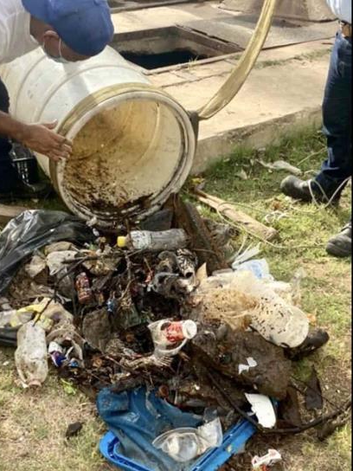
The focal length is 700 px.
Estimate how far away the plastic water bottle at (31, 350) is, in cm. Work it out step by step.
Edges: (29, 321), (36, 386)
True size ≈ 32.1 cm
Size in the image = √((36 − 29)² + (386 − 321)²) = 65 px
Depth = focal length × true size ÷ size in the image = 700 × 32.1 ÷ 65 = 345.7 cm
